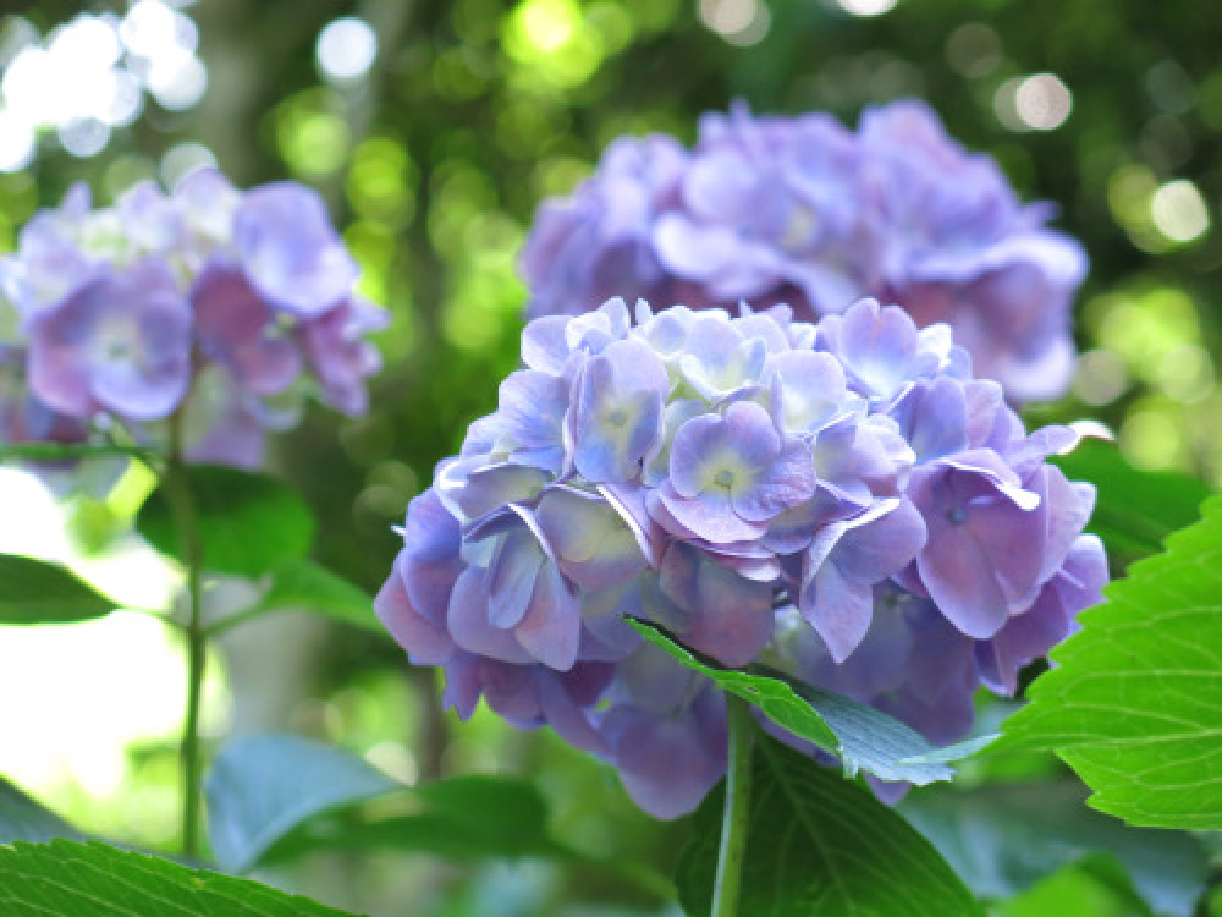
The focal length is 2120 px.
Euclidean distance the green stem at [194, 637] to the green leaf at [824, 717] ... 28cm
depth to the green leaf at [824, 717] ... 40cm
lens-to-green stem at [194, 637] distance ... 62cm
